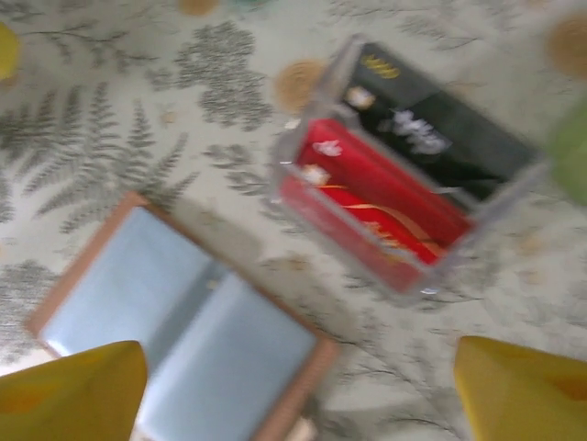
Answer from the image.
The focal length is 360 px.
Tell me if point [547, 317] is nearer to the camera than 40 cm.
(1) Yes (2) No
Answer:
1
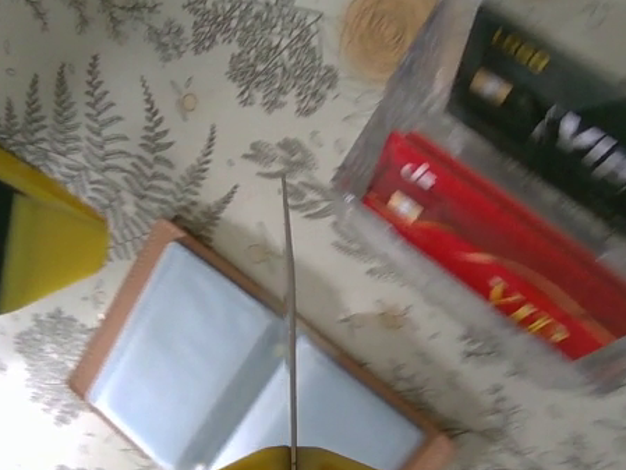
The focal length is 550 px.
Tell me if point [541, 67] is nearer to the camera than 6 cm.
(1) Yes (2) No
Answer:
2
